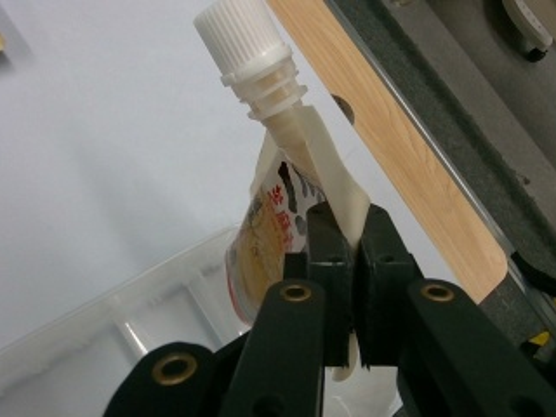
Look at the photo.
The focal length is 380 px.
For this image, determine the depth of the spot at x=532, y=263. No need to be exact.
116cm
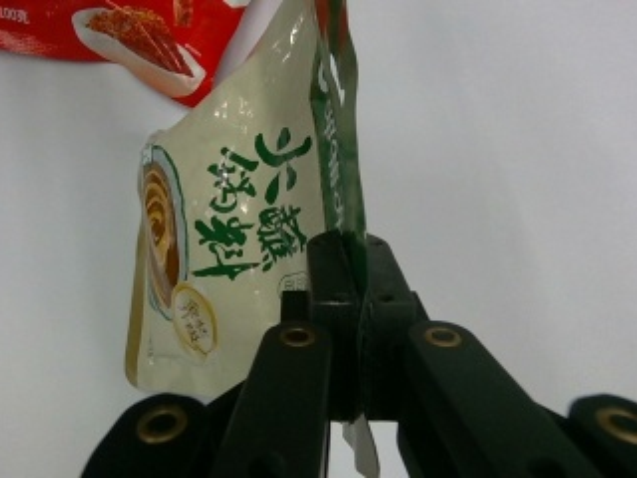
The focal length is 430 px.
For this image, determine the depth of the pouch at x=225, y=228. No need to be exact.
15cm
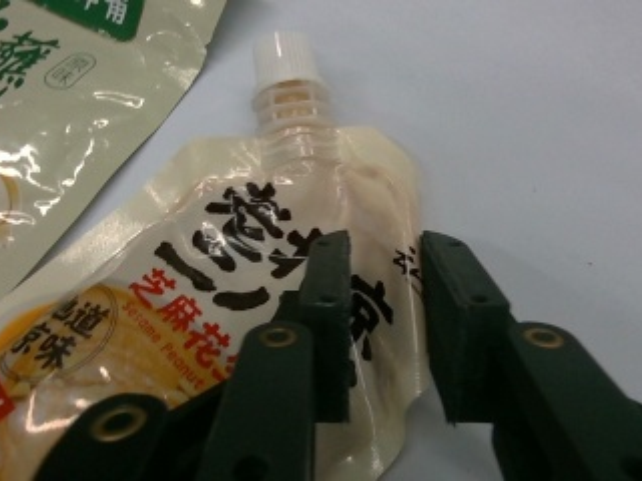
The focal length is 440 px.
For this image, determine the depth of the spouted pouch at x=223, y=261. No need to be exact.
9cm
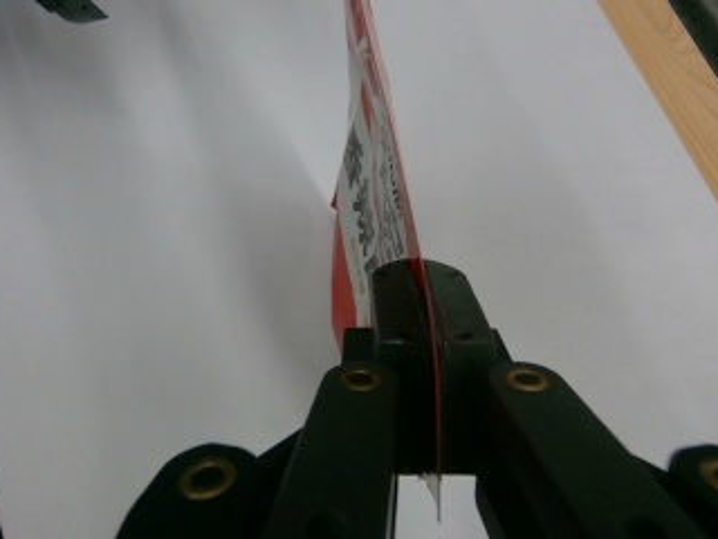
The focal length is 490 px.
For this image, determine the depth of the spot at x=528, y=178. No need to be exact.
34cm
